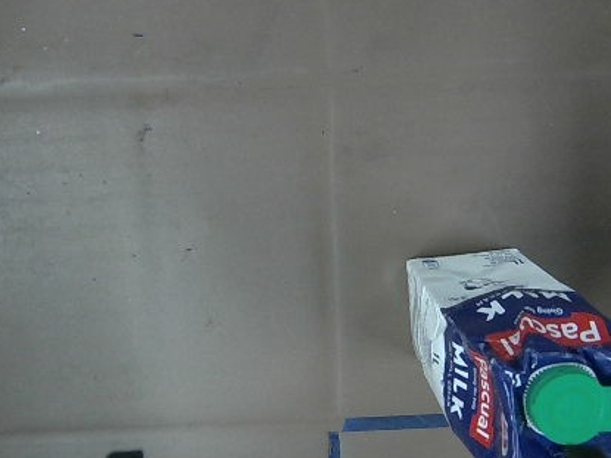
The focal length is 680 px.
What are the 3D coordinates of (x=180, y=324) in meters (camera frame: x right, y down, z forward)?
(-0.085, 0.065, 0.465)

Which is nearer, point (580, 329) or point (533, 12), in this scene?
point (580, 329)

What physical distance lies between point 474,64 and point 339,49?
0.087 m

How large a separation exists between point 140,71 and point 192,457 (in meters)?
0.267

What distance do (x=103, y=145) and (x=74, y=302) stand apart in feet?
0.358

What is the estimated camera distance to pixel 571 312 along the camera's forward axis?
30.8 cm

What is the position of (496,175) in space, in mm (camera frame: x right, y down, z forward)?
(126, -35, 450)

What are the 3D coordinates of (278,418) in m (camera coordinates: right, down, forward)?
(-0.019, 0.133, 0.479)

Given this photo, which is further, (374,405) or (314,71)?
(374,405)

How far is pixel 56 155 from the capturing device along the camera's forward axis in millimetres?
444

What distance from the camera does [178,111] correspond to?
440mm

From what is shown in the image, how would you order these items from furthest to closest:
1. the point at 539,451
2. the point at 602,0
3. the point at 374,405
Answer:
the point at 374,405 > the point at 602,0 > the point at 539,451

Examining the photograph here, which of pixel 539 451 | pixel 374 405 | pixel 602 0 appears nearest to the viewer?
pixel 539 451

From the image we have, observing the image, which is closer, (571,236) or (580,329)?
(580,329)

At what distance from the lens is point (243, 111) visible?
0.440 metres

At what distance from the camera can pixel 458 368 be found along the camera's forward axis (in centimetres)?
33.1

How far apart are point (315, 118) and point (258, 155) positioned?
0.044 m

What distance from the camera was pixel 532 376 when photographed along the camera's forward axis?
11.08 inches

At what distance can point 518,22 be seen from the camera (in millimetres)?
433

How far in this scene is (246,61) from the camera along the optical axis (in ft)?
1.426

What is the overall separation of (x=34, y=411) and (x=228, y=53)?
0.917 feet

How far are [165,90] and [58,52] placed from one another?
0.235 ft

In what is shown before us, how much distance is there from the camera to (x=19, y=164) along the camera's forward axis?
0.444 metres
